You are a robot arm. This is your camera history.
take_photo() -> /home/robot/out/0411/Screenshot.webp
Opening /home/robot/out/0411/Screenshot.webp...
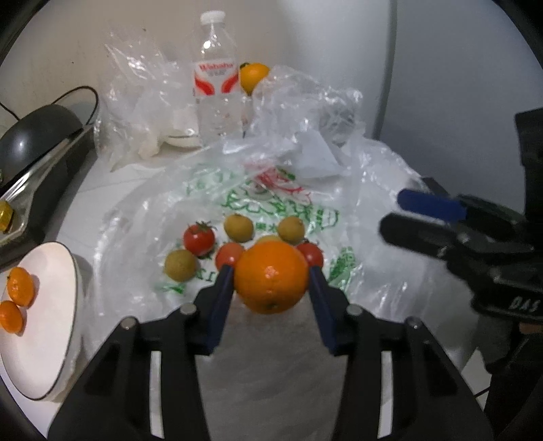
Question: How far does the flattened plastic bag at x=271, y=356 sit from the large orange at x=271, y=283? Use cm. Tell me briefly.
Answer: They're about 6.0 centimeters apart.

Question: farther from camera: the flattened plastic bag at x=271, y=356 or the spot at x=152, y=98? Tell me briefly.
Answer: It would be the spot at x=152, y=98.

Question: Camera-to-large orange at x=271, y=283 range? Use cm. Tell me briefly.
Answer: 10.0 centimeters or so.

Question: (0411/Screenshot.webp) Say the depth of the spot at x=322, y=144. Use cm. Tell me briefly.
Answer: Depth: 21.9 centimeters.

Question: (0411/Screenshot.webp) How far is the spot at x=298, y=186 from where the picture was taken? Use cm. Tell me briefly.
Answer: Maybe 21.5 centimeters.

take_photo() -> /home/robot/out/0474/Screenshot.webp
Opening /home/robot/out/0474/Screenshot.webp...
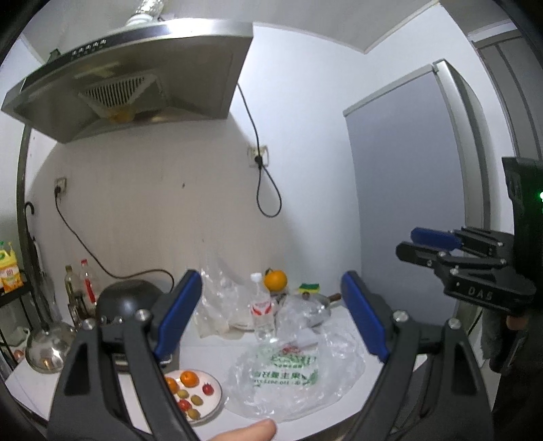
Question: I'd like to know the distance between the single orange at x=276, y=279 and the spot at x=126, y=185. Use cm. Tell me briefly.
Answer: Around 74.2 centimeters, point to point.

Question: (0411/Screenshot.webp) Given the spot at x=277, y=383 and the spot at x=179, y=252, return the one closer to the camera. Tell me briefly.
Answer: The spot at x=277, y=383 sits closer.

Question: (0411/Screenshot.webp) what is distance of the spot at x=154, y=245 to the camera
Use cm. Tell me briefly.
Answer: It's 15.0 centimeters away.

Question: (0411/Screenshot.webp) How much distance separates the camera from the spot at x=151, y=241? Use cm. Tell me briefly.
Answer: Roughly 14.6 centimeters.

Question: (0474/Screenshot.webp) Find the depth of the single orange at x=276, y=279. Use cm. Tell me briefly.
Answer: Roughly 80.7 centimeters from the viewpoint.

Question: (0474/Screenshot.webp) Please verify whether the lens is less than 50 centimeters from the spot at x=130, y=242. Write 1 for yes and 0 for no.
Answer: 0

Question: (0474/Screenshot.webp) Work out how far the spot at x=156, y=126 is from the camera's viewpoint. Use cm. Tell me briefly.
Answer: 75.1 centimeters or so.

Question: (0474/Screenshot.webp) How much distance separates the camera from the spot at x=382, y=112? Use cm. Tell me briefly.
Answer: I'd say 58.7 centimeters.

